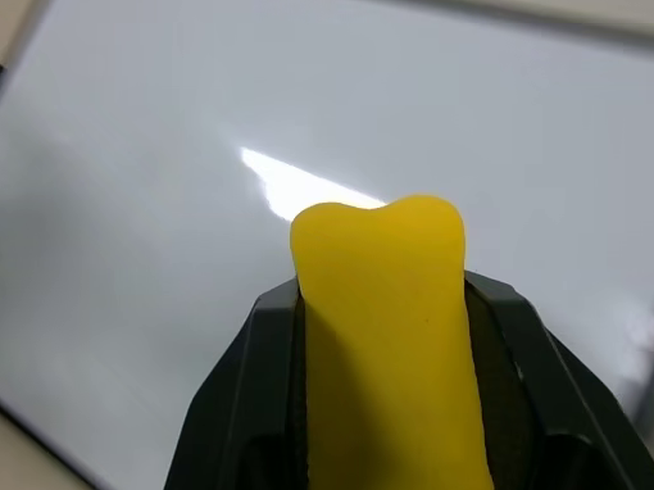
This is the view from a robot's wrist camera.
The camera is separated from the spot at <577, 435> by 6 cm.
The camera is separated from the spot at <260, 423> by 6 cm.
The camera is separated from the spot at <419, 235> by 9 cm.
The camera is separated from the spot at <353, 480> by 8 cm.
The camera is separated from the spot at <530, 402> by 6 cm.
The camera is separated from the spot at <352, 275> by 9 cm.
